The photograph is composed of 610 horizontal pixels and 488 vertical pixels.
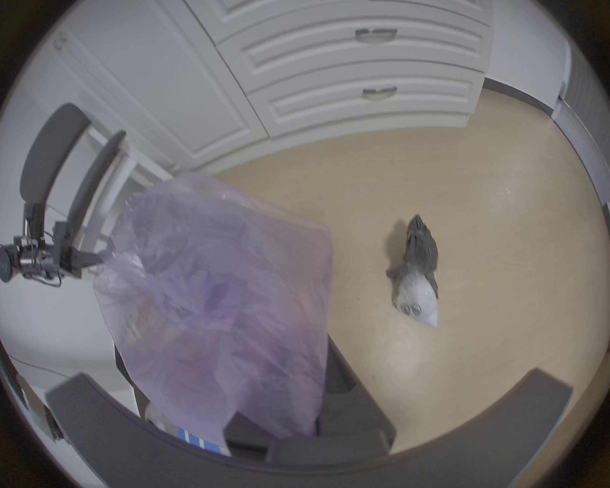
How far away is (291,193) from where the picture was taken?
0.520m

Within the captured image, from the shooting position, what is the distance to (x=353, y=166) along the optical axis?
19.21 inches

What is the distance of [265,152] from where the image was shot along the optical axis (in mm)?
613

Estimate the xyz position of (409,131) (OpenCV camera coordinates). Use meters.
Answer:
(0.389, -0.423, 0.477)

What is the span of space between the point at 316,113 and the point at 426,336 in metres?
0.697

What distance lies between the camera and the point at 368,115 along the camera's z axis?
18.00 inches

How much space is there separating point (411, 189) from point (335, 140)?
1.095ft

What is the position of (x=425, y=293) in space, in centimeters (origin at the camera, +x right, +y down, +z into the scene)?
(22.6, 9.2, 25.9)

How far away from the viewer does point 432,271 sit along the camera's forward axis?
10.90 inches

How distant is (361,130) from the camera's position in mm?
521

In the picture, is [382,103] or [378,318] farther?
[382,103]

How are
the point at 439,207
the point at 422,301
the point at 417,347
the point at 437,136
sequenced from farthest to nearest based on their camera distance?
1. the point at 437,136
2. the point at 439,207
3. the point at 417,347
4. the point at 422,301

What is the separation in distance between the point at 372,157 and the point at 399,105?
21.4 centimetres

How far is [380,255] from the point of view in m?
0.379

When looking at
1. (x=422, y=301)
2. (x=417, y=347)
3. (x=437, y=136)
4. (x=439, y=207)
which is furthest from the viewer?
(x=437, y=136)

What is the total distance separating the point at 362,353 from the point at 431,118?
31.18 inches

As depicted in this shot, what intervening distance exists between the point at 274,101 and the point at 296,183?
277 mm

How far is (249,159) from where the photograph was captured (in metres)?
0.645

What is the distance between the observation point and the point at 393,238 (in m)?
0.382

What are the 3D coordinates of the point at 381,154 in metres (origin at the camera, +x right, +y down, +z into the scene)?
(0.254, -0.297, 0.475)

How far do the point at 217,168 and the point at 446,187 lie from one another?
35.23 inches

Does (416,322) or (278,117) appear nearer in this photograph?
(416,322)

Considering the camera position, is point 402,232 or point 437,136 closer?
point 402,232
